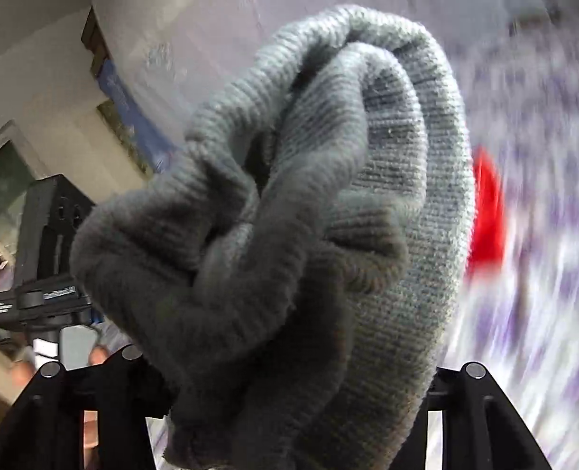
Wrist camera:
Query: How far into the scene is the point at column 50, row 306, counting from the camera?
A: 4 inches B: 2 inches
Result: A: 4 inches
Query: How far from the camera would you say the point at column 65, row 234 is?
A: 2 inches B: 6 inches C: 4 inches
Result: B: 6 inches
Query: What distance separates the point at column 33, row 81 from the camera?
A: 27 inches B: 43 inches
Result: B: 43 inches
